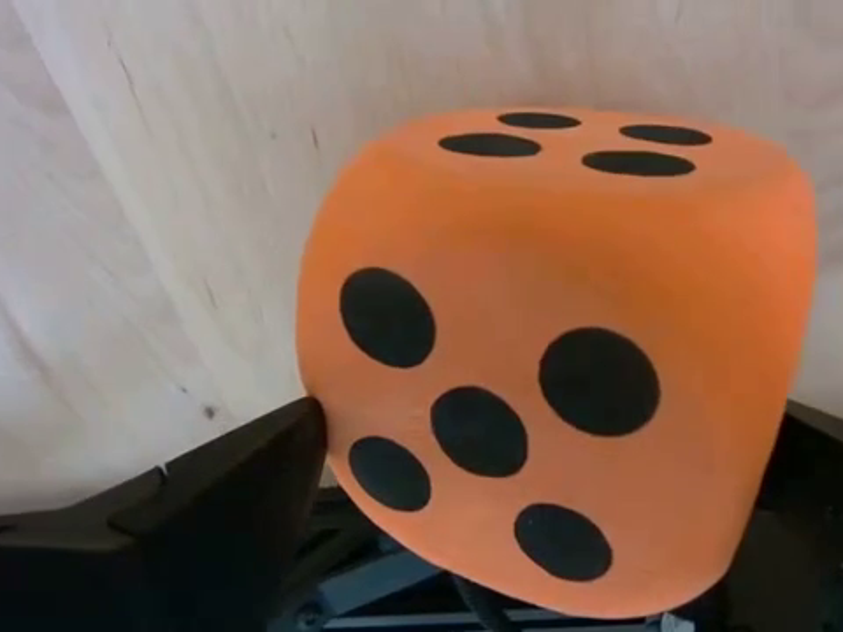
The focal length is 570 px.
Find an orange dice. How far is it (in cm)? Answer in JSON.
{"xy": [557, 280], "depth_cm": 7.5}
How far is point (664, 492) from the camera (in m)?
0.08
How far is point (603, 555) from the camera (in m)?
0.09
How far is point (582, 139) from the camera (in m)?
0.10
